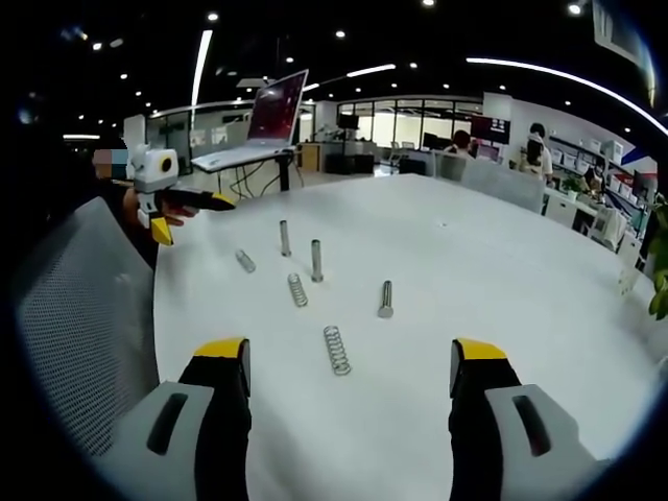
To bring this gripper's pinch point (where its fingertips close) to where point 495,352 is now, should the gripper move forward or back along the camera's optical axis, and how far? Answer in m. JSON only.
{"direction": "back", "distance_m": 0.062}

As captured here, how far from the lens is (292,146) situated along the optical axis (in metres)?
0.572

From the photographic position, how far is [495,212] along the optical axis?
653mm

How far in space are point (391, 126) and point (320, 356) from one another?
6157 mm

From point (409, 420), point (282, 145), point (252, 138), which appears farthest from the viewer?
point (252, 138)

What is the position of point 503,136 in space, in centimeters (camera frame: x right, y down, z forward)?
(257.1, -175.6, 252.0)

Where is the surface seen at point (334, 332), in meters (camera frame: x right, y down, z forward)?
(-0.009, 0.091, 0.221)

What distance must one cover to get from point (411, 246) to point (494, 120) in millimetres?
3687

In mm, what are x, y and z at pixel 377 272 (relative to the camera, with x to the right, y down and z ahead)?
(50, 40, 320)

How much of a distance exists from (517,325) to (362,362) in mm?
212

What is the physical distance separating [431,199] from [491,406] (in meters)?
0.751

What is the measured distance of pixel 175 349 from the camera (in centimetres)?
17.0

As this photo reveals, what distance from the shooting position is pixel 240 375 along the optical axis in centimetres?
6.2

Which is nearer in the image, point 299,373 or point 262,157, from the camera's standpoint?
point 299,373

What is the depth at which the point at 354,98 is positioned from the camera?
513.5cm

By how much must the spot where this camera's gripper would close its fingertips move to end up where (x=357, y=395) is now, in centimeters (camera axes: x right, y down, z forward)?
(0.8, 6.5, 3.1)

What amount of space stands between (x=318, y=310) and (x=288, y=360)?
0.249ft

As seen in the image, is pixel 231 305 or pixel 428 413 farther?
pixel 231 305

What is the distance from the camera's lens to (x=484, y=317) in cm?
23.0

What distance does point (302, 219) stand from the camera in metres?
0.503

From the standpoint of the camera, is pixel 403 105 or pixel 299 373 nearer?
pixel 299 373

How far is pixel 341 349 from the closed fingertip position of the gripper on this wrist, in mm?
86

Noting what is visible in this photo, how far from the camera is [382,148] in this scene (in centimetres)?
553.2

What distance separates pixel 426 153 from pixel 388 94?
2139 millimetres

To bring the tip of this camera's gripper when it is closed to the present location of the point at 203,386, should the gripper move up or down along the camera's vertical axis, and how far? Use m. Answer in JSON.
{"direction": "up", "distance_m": 0.017}

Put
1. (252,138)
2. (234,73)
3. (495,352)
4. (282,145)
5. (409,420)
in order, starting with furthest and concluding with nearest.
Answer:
(234,73)
(252,138)
(282,145)
(409,420)
(495,352)

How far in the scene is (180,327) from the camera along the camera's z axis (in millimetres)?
199
